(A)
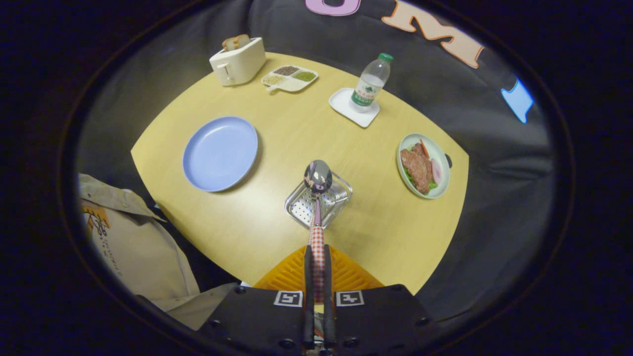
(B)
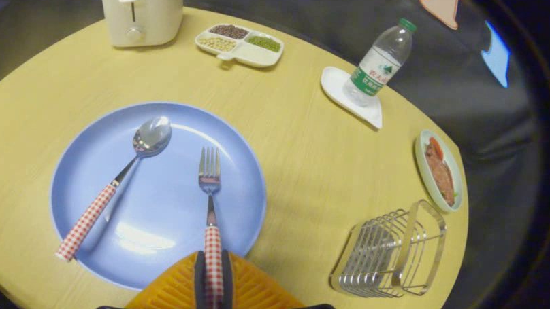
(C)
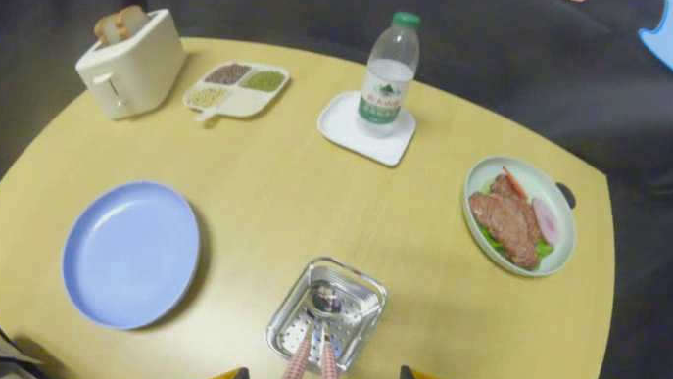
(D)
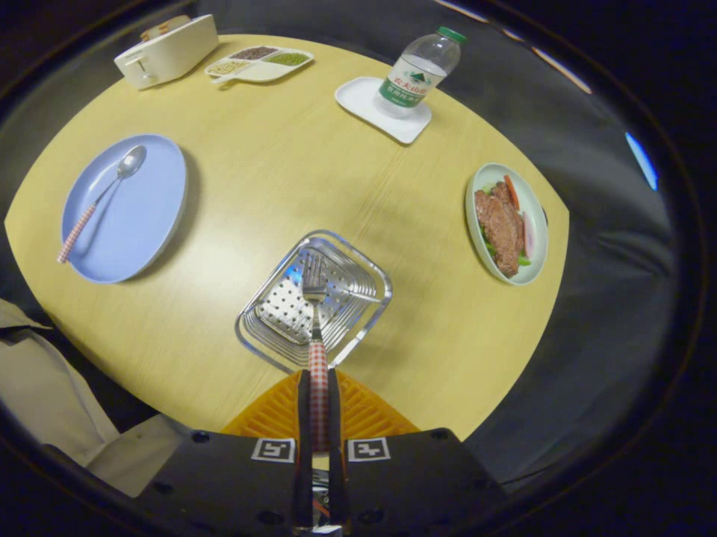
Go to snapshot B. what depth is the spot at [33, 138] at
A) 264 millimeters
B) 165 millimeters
B
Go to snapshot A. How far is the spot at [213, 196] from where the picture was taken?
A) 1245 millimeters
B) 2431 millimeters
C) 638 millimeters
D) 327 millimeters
D
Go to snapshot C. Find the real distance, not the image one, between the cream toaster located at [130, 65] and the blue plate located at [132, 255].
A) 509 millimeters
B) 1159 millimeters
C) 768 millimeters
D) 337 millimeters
D
